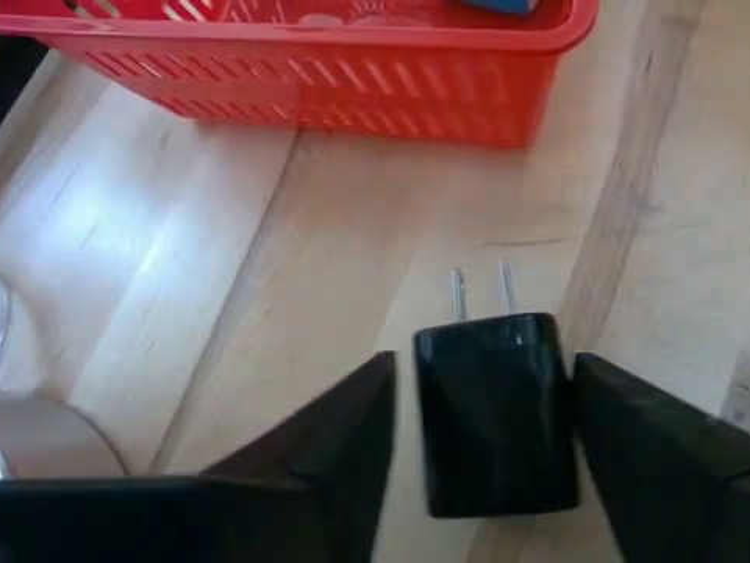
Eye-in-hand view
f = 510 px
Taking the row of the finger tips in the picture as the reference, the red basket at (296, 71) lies above it.
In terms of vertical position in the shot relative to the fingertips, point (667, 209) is further up.
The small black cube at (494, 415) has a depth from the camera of 10.1 cm.
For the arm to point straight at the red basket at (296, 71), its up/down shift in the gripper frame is 6.3 cm up.
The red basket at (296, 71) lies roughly 9.0 cm from the fingertips.
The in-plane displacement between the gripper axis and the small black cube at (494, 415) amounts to 0.1 cm to the right and 0.3 cm down.
